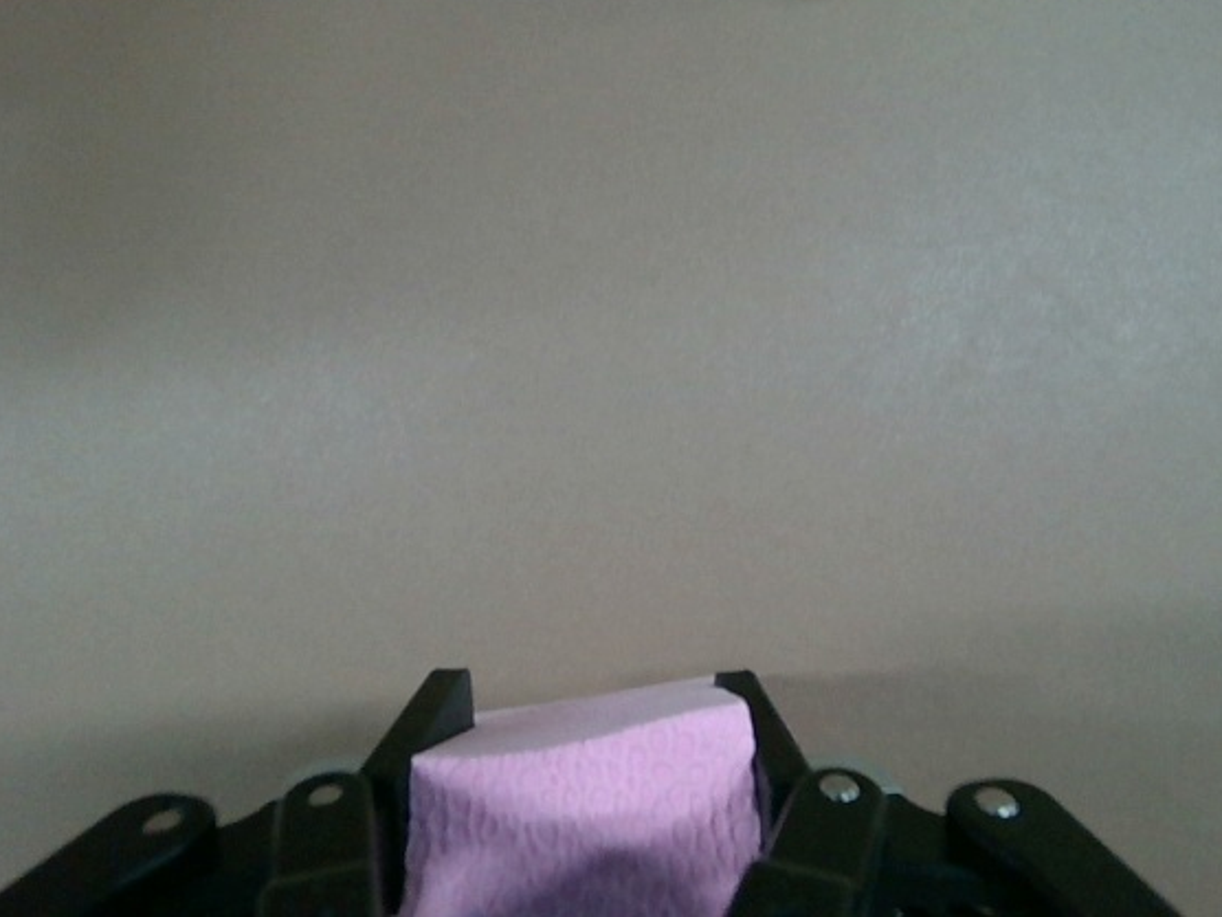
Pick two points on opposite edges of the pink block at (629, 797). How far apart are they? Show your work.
Actual span ≈ 5.2 cm
Opposite edges: (409, 797), (768, 797)
Span in the image = 768 - 409 = 359 px
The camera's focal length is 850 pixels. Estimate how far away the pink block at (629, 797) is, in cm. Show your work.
Distance from the camera = focal length · actual span / span in the image = 850 · 5.2 / 359 = 12.3 cm
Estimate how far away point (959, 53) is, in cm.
22.6
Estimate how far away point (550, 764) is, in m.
0.124
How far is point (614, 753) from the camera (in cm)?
12.5
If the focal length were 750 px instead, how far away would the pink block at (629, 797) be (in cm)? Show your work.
Distance from the camera = focal length · actual span / span in the image = 750 · 5.2 / 359 = 10.9 cm
